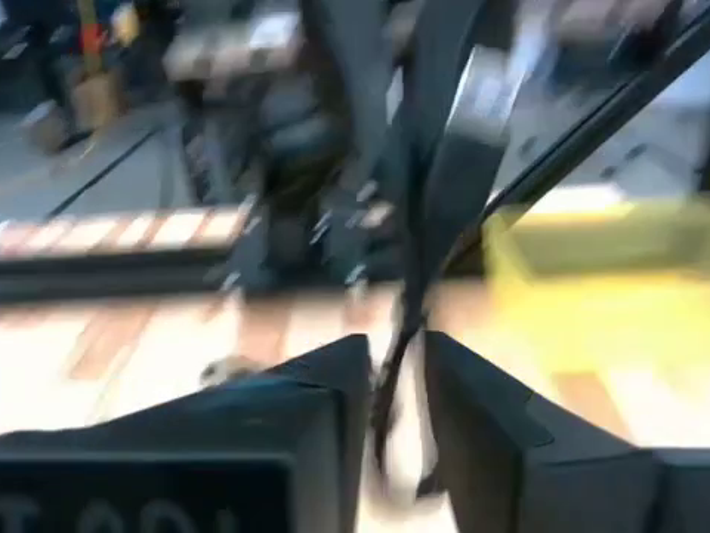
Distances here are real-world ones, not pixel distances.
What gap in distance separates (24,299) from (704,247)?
588mm

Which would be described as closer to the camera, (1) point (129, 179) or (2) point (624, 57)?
(2) point (624, 57)

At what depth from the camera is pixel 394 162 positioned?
11.1 centimetres

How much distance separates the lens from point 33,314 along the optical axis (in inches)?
16.55

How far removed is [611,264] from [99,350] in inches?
16.74

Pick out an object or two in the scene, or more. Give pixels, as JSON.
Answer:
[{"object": "black cable", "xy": [392, 372]}]

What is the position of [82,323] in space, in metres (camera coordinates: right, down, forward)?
(-0.234, 0.049, 0.405)

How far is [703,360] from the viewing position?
12.64 inches

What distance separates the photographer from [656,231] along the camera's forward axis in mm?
396

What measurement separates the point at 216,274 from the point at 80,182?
3105 mm

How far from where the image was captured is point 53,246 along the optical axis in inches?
19.93

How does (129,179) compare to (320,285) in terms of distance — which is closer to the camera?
(320,285)

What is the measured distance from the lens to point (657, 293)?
0.287 metres

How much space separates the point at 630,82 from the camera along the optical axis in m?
0.346

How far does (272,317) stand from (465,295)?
0.531 feet

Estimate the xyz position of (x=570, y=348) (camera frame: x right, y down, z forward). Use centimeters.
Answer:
(13.8, 5.3, 30.7)

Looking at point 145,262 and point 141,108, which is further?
point 141,108

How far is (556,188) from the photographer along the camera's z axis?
40.2 cm
